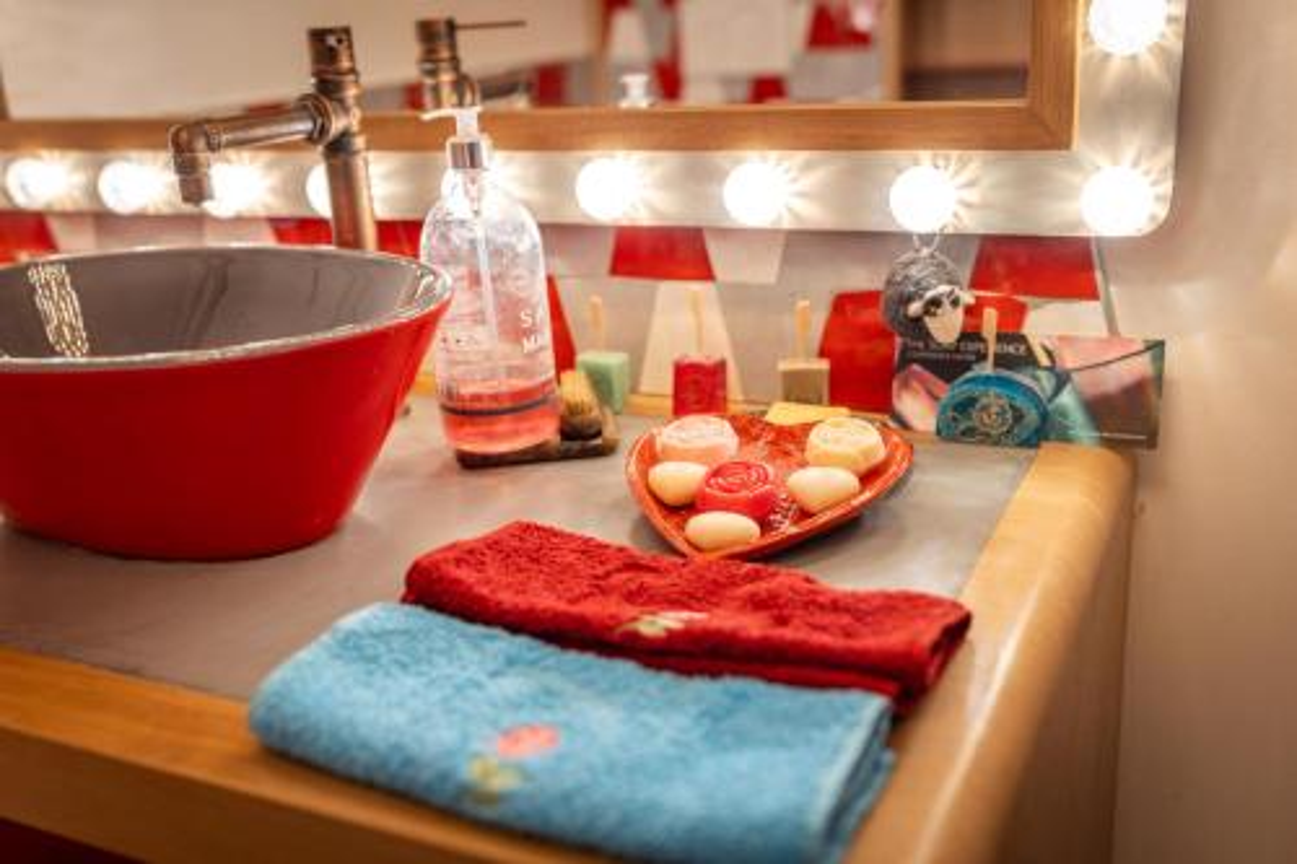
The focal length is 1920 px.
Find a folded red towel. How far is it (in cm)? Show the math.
Position in the image: (691, 611)
Edges: (411, 569), (950, 652)
Size in the image = √((950 - 411)² + (652 - 569)²) = 545 px
True size ≈ 27.3 cm
Distance from the camera = focal length × true size / size in the image = 1920 × 27.3 / 545 = 96.2 cm
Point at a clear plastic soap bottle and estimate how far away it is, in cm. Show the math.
Position in the image: (488, 307)
Edges: (468, 107), (507, 452)
Size in the image = √((507 - 468)² + (452 - 107)²) = 347 px
True size ≈ 22.5 cm
Distance from the camera = focal length × true size / size in the image = 1920 × 22.5 / 347 = 124.5 cm
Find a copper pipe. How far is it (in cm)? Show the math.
Position in the image: (289, 125)
Edges: (172, 151), (359, 133)
Size in the image = √((359 - 172)² + (151 - 133)²) = 188 px
True size ≈ 12.2 cm
Distance from the camera = focal length × true size / size in the image = 1920 × 12.2 / 188 = 124.6 cm
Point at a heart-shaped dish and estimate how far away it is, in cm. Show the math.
Position in the image: (784, 463)
Edges: (636, 499), (909, 470)
Size in the image = √((909 - 636)² + (499 - 470)²) = 275 px
True size ≈ 16.3 cm
Distance from the camera = focal length × true size / size in the image = 1920 × 16.3 / 275 = 113.8 cm
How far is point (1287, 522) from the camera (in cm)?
119.5
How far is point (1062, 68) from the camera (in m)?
1.15
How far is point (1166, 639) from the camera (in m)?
1.26
